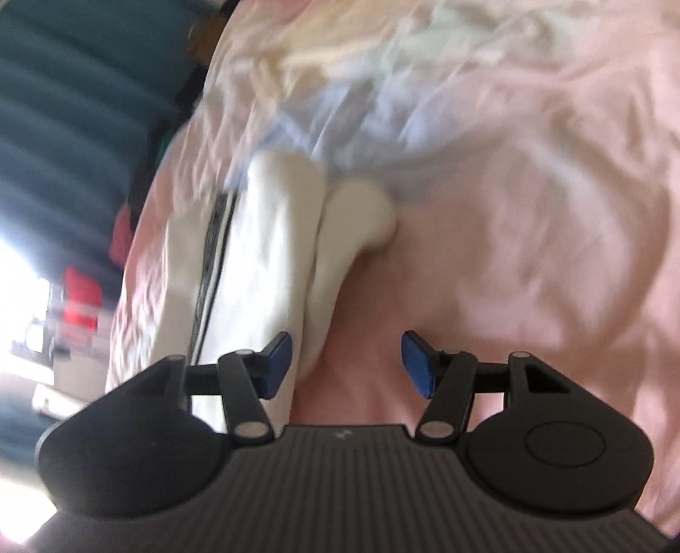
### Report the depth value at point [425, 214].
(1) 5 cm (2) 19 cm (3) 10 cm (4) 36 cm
(2) 19 cm

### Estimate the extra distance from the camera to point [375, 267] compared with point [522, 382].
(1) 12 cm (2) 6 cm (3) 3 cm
(1) 12 cm

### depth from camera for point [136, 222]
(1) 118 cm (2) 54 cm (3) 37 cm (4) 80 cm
(1) 118 cm

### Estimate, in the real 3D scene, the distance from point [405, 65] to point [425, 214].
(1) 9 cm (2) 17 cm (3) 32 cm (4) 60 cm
(2) 17 cm

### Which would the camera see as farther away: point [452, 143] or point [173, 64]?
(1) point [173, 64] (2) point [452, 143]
(1) point [173, 64]

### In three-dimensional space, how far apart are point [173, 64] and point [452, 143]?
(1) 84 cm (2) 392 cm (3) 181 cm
(3) 181 cm

